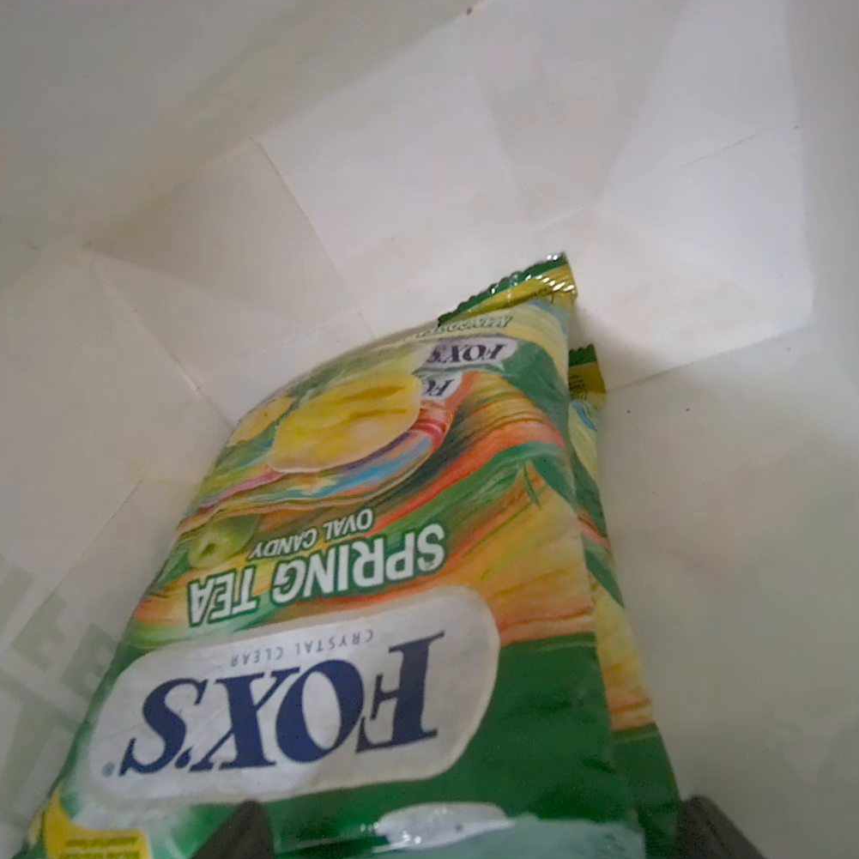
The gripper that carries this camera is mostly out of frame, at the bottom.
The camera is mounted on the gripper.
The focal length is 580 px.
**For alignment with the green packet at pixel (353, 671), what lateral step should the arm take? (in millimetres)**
left: 26 mm

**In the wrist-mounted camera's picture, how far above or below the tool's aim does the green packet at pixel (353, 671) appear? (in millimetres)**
up: 5 mm

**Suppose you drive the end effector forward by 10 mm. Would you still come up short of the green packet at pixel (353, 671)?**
yep

